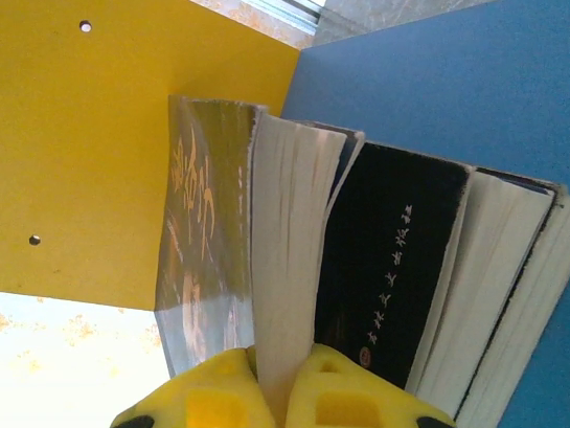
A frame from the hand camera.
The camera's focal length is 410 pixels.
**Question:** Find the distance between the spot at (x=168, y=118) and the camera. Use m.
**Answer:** Around 0.251 metres

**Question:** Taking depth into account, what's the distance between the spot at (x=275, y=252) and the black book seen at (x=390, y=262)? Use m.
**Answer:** Around 0.039 metres

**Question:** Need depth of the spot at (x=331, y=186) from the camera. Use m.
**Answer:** Around 0.073 metres

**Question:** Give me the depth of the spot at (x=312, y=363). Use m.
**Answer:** Around 0.082 metres

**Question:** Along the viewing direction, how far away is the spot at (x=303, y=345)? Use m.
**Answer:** Around 0.079 metres

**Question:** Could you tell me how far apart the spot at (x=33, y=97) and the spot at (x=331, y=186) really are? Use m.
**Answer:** Around 0.222 metres

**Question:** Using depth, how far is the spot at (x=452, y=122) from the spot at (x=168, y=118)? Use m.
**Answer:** Around 0.173 metres

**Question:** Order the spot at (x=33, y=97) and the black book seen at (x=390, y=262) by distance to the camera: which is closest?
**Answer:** The black book seen at (x=390, y=262)

